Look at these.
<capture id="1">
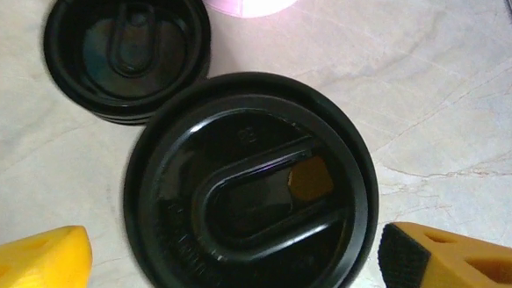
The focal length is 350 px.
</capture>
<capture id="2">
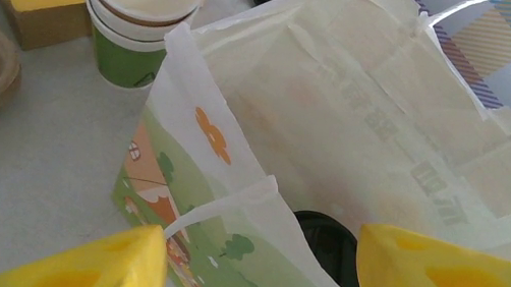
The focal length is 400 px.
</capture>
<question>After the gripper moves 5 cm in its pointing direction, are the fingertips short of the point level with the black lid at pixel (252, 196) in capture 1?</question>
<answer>no</answer>
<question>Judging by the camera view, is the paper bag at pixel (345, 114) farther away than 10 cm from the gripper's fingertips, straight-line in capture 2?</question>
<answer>yes</answer>
